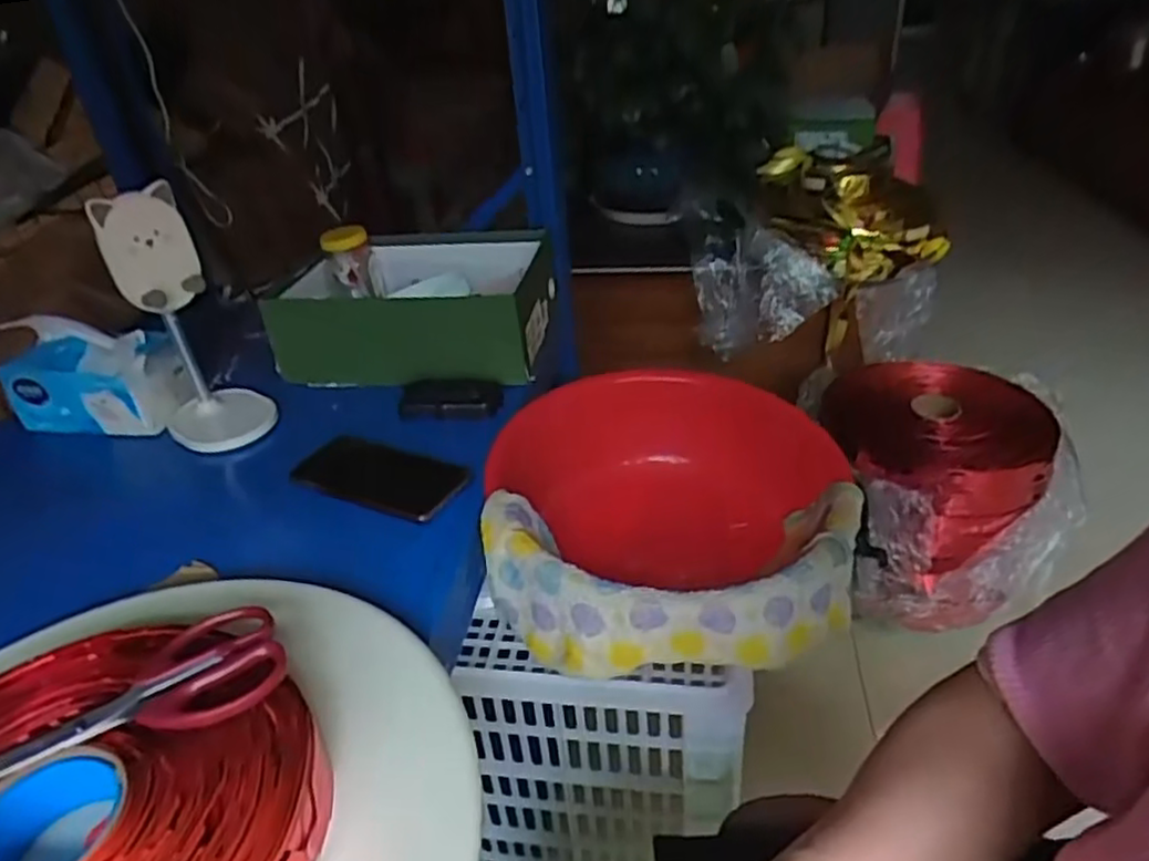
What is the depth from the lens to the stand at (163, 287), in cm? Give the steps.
Edge pixels: (115, 196), (238, 449)
True size across the line of sight ~ 28.3 cm
Size in pixels = sqrt((238 - 115)**2 + (449 - 196)**2) = 281 px
Focal length ~ 750 px
Distance from the camera = focal length * true size / size in pixels = 750 * 28.3 / 281 = 75.5 cm
